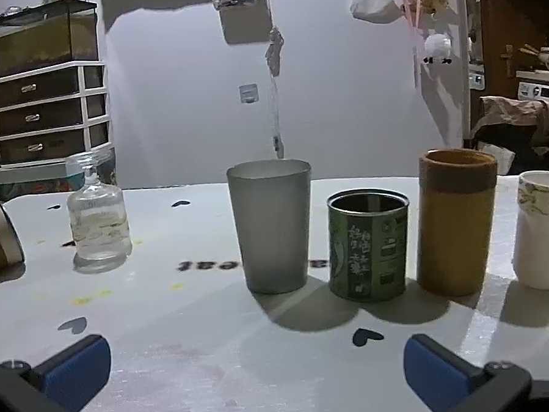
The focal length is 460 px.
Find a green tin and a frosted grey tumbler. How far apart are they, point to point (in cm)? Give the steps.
Green tin: at (367, 222), depth ≈ 36.2 cm
Frosted grey tumbler: at (269, 191), depth ≈ 38.0 cm
Gap across the image ≈ 8.3 cm
Depth gap = 38.0 − 36.2 = 1.8 cm
Straight-line distance = √(gap across the image² + depth gap²) = √(8.3² + 1.8²) = 8.5 cm
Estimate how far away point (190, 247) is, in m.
0.541
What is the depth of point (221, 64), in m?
1.322
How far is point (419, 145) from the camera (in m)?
1.317
